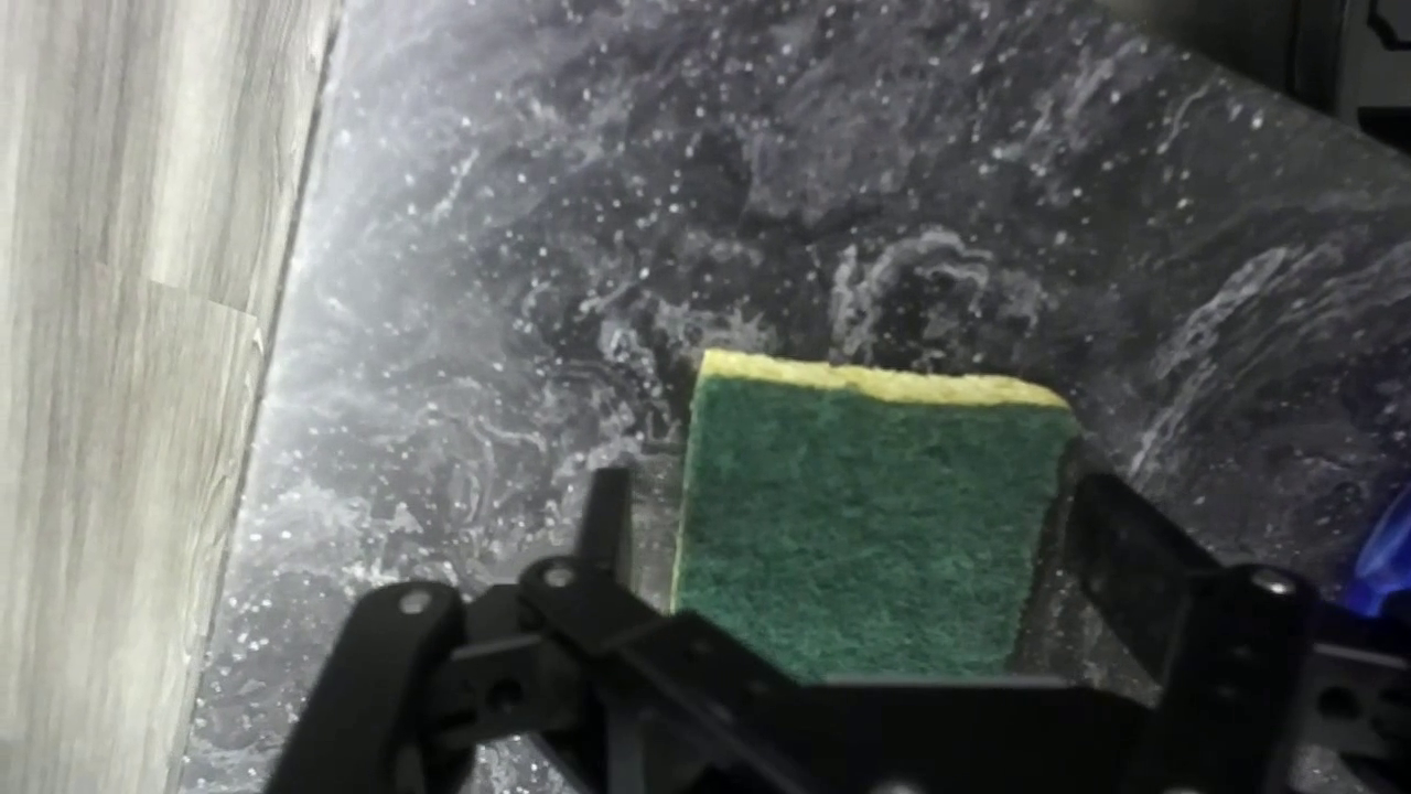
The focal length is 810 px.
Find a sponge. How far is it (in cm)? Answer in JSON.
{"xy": [870, 519], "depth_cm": 16.5}
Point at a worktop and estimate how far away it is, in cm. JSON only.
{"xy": [495, 220], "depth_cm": 15.0}
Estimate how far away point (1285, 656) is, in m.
0.09
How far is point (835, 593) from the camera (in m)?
0.17
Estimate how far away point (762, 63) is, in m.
0.14
